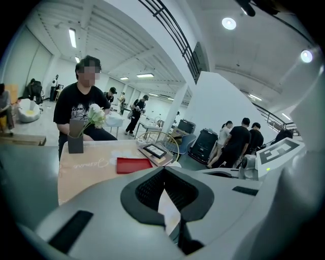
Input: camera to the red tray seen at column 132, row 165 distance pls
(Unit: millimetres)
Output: About 379 mm from the camera.
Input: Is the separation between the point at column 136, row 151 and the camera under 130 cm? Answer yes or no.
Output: yes
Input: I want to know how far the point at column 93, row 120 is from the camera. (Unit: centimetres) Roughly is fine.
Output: Maybe 32 cm.
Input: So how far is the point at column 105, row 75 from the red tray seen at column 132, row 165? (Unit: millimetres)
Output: Roughly 5749 mm in a straight line.
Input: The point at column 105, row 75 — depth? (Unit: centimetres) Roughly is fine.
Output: 345 cm or so.
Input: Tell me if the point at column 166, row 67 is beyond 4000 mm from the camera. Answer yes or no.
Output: no
